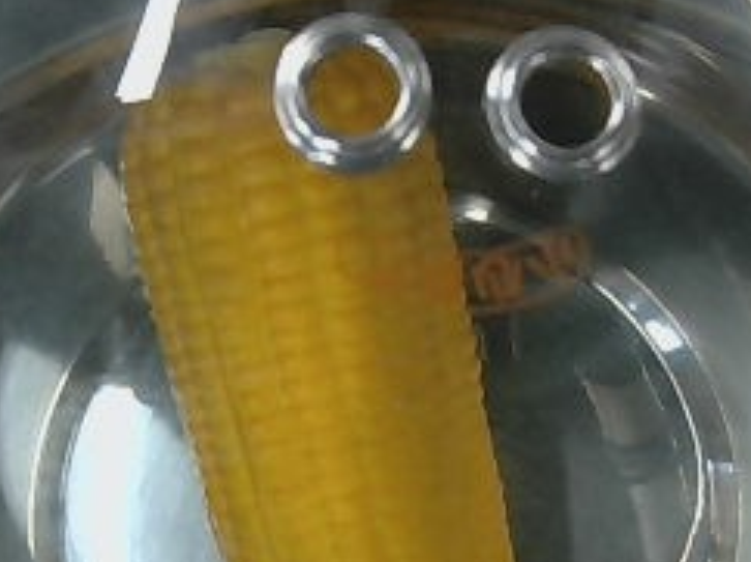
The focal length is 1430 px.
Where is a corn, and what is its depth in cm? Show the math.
Position in the image: (330, 389)
Edge pixels: (171, 380), (470, 310)
Span in the image = sqrt((470 - 171)^2 + (380 - 310)^2) = 307 px
Physical span: about 4.8 cm
Depth = focal length * physical span / span in the image = 1430 * 4.8 / 307 = 22.4 cm
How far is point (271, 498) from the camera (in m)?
0.221
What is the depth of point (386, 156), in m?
0.206
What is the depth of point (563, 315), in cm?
27.1
